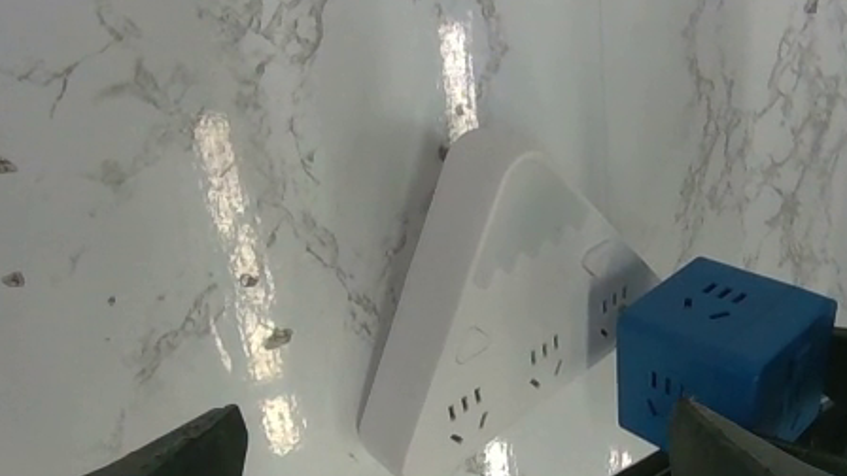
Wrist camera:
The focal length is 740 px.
Input: If this photo were rotated 180 degrees, which side of the cube seen at (725, 337) would the white power strip seen at (518, 284) be on: right or left?
Output: Right.
Input: If arms enter from the left and right edges of the photo and the nearer arm always does the grasp, should the right arm take the cube seen at (725, 337)?
Output: Yes.
